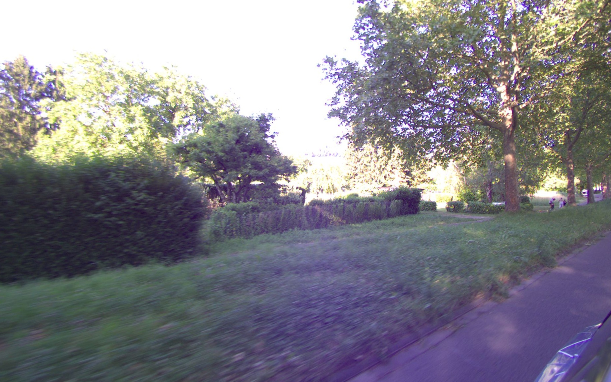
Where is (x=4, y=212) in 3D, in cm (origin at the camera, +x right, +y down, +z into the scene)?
(-678, 46, 741)

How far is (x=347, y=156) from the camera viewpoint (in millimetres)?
73107

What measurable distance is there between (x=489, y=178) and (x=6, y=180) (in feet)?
153

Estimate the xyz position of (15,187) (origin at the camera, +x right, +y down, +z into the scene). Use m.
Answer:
(-6.67, -0.08, 7.55)

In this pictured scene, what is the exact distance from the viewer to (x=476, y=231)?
877 cm

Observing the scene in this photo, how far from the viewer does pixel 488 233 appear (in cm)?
838

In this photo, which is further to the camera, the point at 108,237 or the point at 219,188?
the point at 219,188

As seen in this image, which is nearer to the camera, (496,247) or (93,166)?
(496,247)

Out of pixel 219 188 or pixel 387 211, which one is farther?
pixel 387 211

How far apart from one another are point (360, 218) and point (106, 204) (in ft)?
56.4

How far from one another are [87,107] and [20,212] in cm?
3206

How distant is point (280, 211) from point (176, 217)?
843 centimetres

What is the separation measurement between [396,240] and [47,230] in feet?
26.8

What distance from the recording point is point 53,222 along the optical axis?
25.8 feet

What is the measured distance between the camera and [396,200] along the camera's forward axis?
90.7 feet

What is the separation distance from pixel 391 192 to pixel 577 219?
1600 cm

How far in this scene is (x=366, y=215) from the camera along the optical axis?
23.9 m

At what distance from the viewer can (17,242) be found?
7341mm

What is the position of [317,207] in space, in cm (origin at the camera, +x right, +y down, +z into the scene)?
(74, 99, 1992)

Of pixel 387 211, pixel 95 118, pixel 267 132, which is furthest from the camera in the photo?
pixel 95 118

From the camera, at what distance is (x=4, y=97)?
4357 centimetres

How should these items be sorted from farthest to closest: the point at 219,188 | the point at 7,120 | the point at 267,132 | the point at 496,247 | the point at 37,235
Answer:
the point at 7,120
the point at 219,188
the point at 267,132
the point at 37,235
the point at 496,247

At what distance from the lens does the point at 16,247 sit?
743 centimetres
